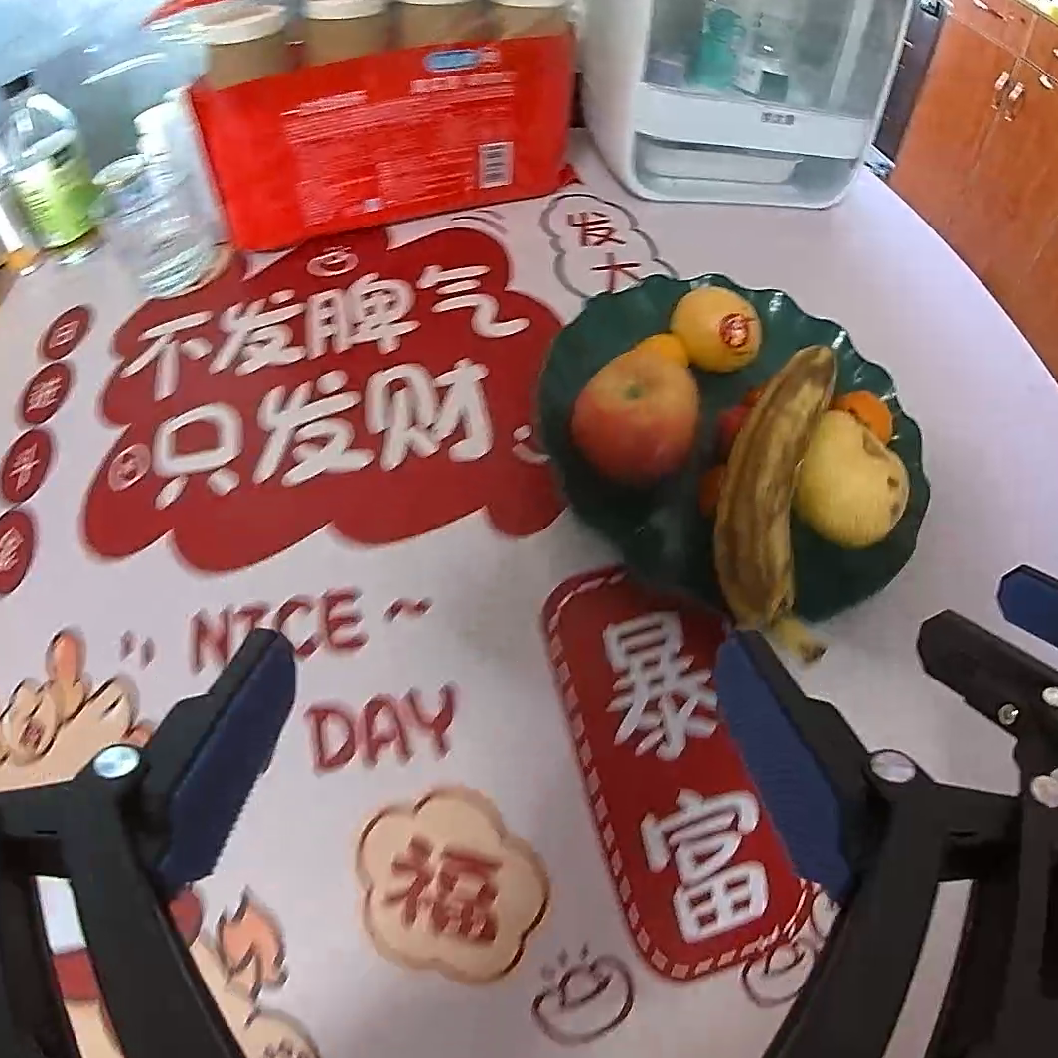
**Estimate the true distance between the pale bruised pear near [852, 480] and the dark green scalloped plate near [574, 361].**
about 16.8 centimetres

**Judging from the image, how far is the red-yellow apple near [637, 420] from the spotted banana near [773, 480]?**
about 7.0 centimetres

**Is the red-yellow apple near [637, 420] or the stickered orange fruit near [718, 326] the nearer one?**
the red-yellow apple

**Find the distance between the white lidded appliance near [741, 63] and the camera.**
about 37.3 centimetres

**To grasp the red-yellow apple near [637, 420], what opening width is needed?**
about 6.8 centimetres

**Tell me which of the dark green scalloped plate near [574, 361] and the pale bruised pear near [852, 480] sits nearer to the lens.**
the pale bruised pear

